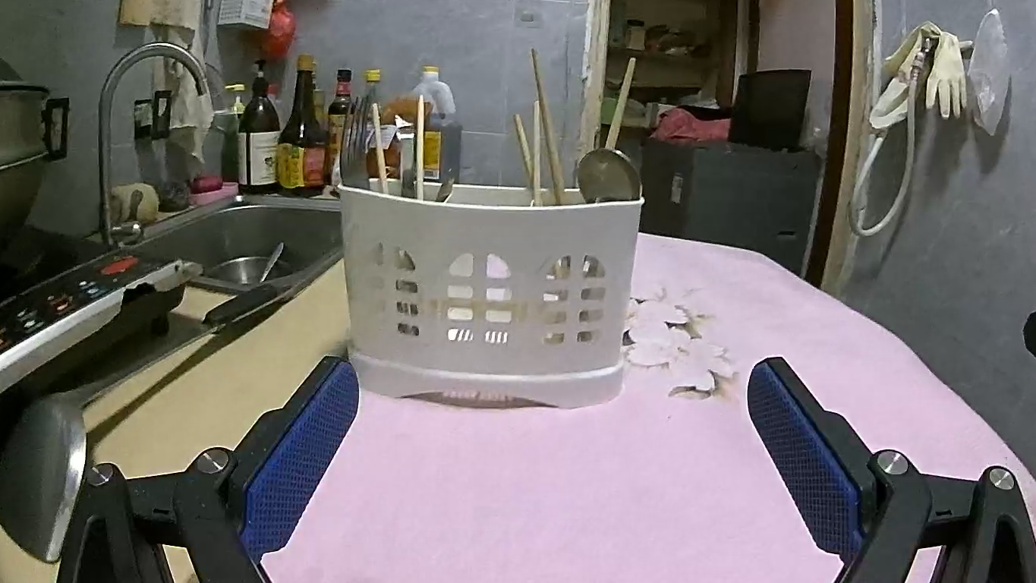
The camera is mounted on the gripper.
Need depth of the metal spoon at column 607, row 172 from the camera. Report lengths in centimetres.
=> The metal spoon at column 607, row 172 sits about 27.6 cm away.
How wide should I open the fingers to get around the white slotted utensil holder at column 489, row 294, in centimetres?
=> Looks like 17.2 cm.
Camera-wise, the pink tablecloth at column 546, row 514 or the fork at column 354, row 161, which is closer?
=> Looks like the pink tablecloth.
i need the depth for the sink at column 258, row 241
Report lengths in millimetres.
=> About 713 mm.
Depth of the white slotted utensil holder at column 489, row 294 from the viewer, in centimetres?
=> 25.6 cm or so.
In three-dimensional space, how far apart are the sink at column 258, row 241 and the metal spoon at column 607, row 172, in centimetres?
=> They're about 70.4 cm apart.
